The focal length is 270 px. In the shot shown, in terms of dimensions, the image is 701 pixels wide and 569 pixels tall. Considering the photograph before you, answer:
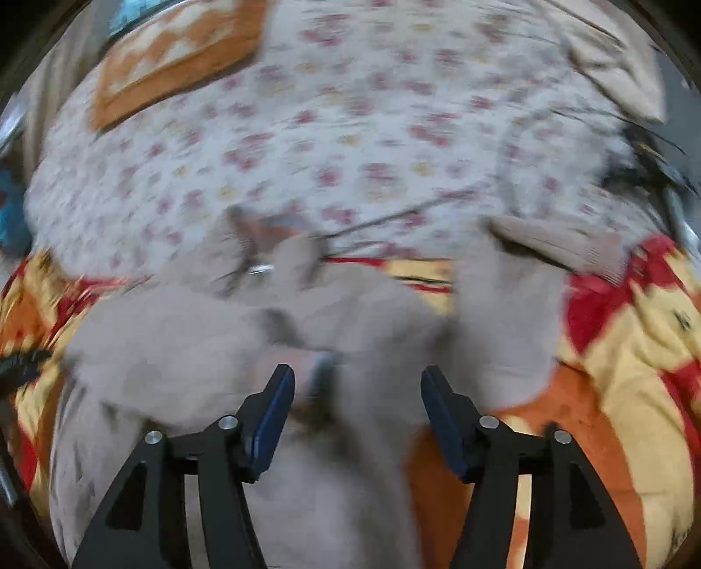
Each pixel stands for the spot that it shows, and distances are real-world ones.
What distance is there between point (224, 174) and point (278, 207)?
3.89 inches

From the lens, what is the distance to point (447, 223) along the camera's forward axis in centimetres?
32.4

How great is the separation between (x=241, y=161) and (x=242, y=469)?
0.36 metres

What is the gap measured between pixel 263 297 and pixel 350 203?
0.15 meters

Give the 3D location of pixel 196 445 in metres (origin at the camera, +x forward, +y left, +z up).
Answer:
(0.064, 0.049, -0.045)

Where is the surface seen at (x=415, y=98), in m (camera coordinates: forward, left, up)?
(0.287, -0.081, 0.274)

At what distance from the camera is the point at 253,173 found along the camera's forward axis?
1.008 feet

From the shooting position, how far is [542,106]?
0.25 m

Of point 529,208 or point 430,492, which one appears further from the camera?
point 529,208

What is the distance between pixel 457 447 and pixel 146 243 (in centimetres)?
48.3

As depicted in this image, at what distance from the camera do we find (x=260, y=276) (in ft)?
0.93

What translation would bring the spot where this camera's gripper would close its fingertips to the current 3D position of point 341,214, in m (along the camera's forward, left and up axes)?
(0.191, 0.018, 0.140)

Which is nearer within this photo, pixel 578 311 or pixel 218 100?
pixel 578 311

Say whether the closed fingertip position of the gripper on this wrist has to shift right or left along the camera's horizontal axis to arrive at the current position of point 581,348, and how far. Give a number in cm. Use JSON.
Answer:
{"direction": "right", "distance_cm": 20.9}

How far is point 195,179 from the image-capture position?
31.0 cm

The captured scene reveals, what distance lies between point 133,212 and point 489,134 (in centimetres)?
56.0

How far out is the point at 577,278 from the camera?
0.20 meters

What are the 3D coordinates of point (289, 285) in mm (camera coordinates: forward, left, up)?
(260, 65, 14)

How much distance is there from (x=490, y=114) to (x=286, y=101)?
0.29 m

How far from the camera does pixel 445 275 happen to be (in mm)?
292

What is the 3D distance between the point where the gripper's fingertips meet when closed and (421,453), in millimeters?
77

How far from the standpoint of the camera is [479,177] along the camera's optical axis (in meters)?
0.30

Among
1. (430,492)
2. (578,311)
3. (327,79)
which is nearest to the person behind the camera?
(430,492)

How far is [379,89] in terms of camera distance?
28.8 centimetres

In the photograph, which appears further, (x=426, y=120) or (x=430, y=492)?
(x=426, y=120)

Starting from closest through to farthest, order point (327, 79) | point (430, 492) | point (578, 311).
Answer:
1. point (430, 492)
2. point (578, 311)
3. point (327, 79)

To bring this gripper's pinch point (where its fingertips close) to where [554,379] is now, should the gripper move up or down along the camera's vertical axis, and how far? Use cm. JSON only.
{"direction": "down", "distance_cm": 3.3}
